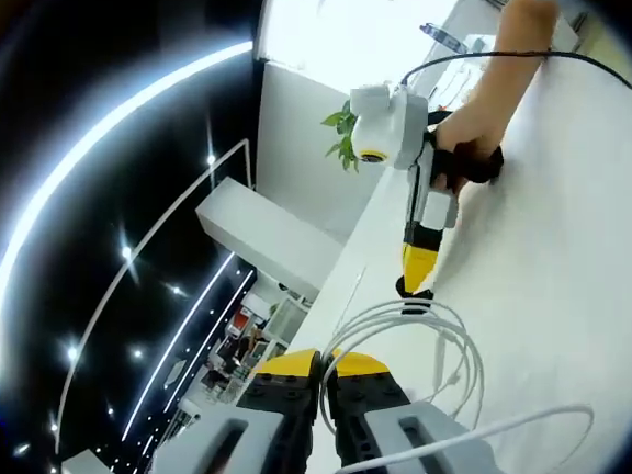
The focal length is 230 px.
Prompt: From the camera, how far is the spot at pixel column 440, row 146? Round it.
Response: approximately 6 in

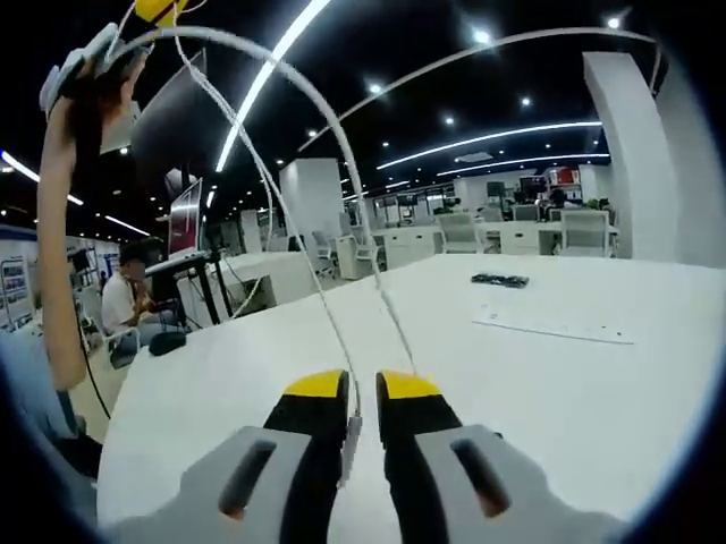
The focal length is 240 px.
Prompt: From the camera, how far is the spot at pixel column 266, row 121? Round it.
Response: approximately 120 in

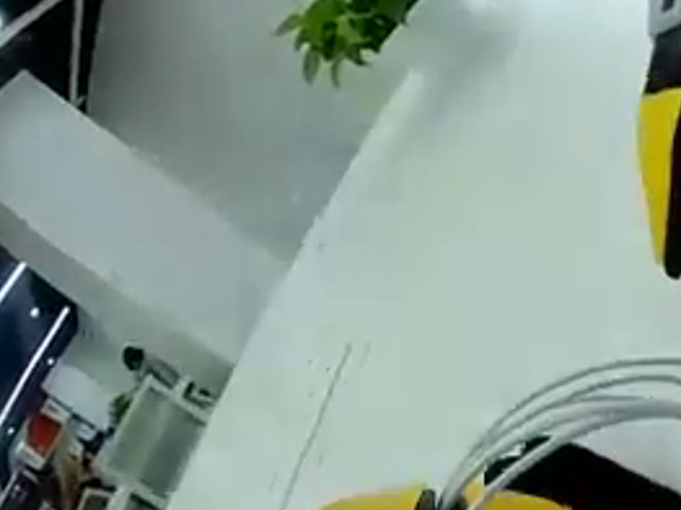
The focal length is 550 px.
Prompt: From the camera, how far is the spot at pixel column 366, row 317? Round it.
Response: approximately 20 in

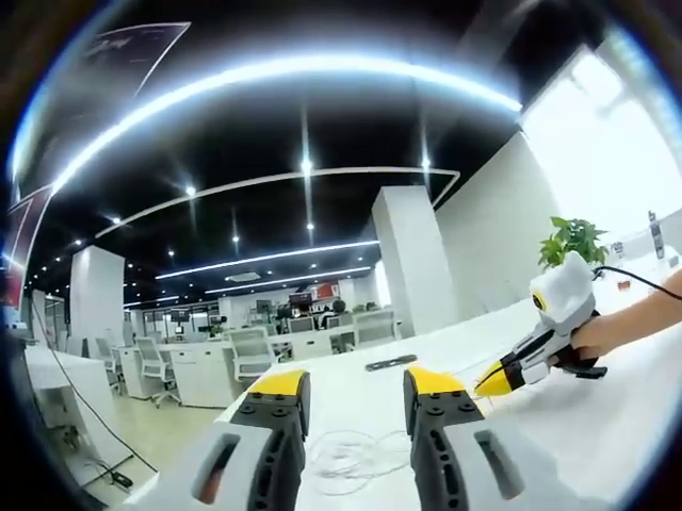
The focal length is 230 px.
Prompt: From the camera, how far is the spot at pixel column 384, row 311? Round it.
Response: approximately 82 in

